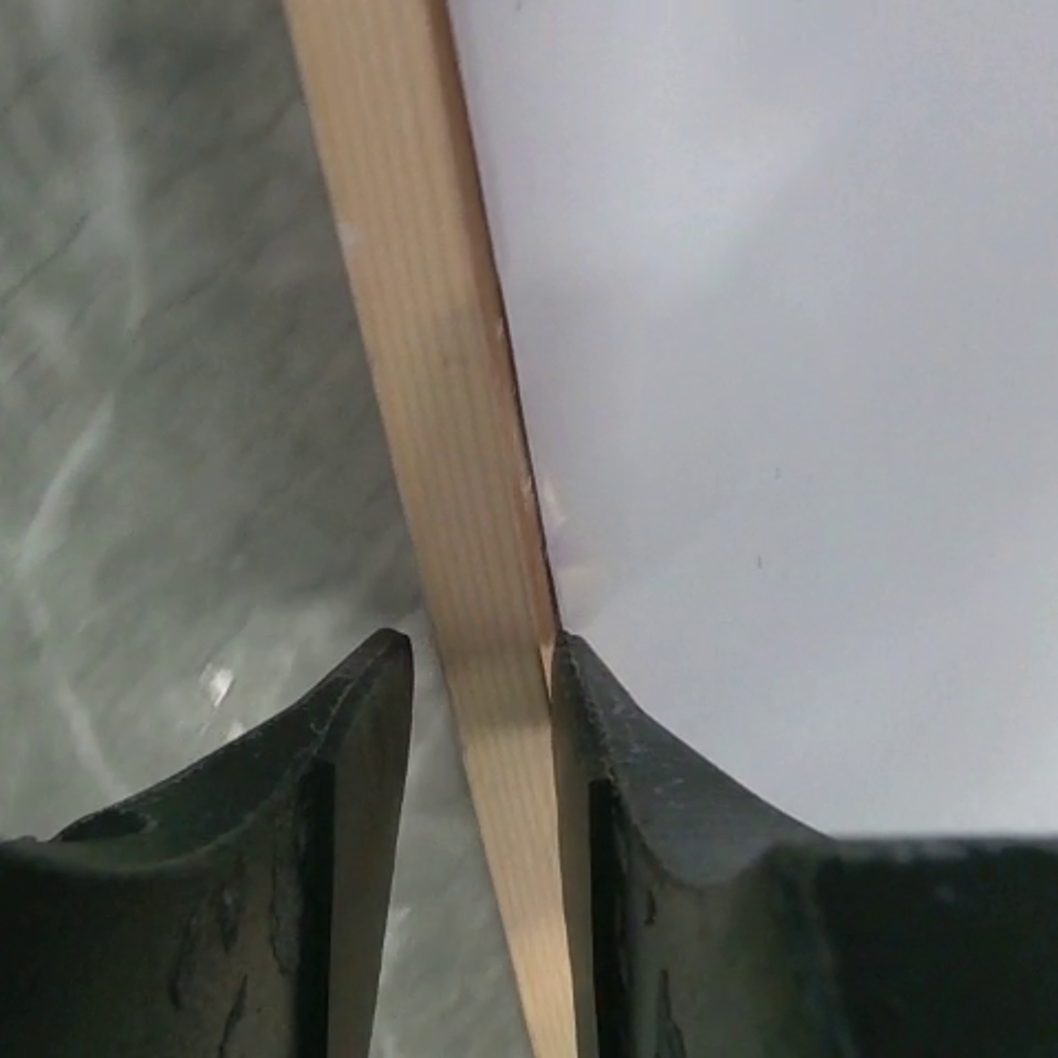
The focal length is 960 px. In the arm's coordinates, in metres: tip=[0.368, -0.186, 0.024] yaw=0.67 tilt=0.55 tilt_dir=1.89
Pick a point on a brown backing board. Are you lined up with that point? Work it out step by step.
Brown backing board: at (373, 45)
Going straight down, the gripper lands at: (474, 634)
Error right in the picture ≈ -0.013 m
Error up in the picture ≈ 0.084 m
Picture right, in the arm's axes = (cos(yaw), sin(yaw)) = (cos(0.67), sin(0.67)) = (0.784, 0.621)
Picture up, in the arm's axes = (-sin(yaw), cos(yaw)) = (-0.621, 0.784)
Move = error right * picture right + error up * picture up = -0.013 * (0.784, 0.621) + 0.084 * (-0.621, 0.784) = (-0.062, 0.058) m
Target = tip + move = (0.368, -0.186) + (-0.062, 0.058) = (0.306, -0.128) m
Distance to move = sqrt((-0.062)^2 + 0.058^2) = 0.085 m
Lined up (within 0.02 m)? 0.085 >= 0.02, so no
